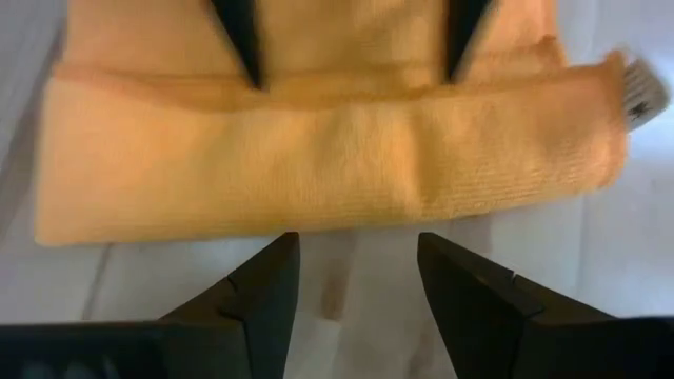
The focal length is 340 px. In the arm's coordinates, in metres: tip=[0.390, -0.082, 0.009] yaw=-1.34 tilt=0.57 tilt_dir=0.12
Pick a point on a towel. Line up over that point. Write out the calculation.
Towel: pixel (185, 156)
Spot straight below the gripper: (358, 251)
Error right in the picture ~ -0.063 m
Error up in the picture ~ 0.031 m
Picture right, in the arm's axes = (cos(yaw), sin(yaw)) = (cos(-1.34), sin(-1.34)) = (0.229, -0.973)
Picture up, in the arm's axes = (-sin(yaw), cos(yaw)) = (0.973, 0.229)
Move = error right * picture right + error up * picture up = -0.063 * (0.229, -0.973) + 0.031 * (0.973, 0.229) = (0.016, 0.068) m
Goal = tip + move = (0.390, -0.082) + (0.016, 0.068) = (0.406, -0.014) m
Distance to move = sqrt(0.016**2 + 0.068**2) = 0.070 m
Lined up before the move (within 0.02 m)? 0.070 >= 0.02, so no
